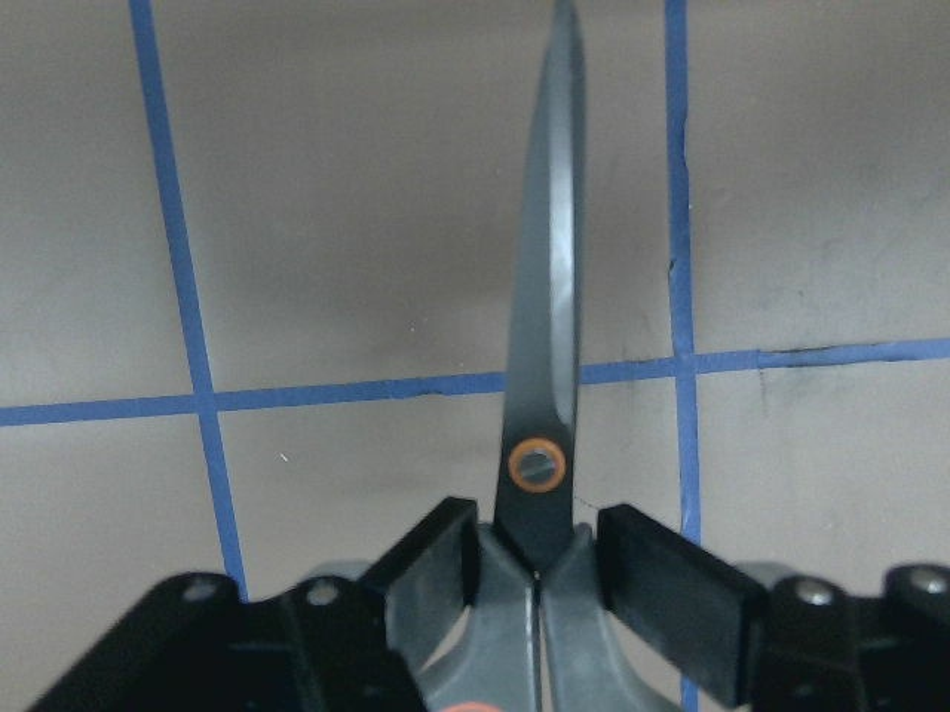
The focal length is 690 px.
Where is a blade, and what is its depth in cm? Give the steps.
Pixel: (536, 478)
Opposite edges: (531, 568), (551, 36)
Apparent size = √((551 - 531)² + (568 - 36)²) = 532 px
True size ≈ 10.9 cm
Depth = focal length × true size / apparent size = 690 × 10.9 / 532 = 14.1 cm
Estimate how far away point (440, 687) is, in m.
0.124
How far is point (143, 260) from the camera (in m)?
0.322
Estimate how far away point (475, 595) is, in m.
0.135
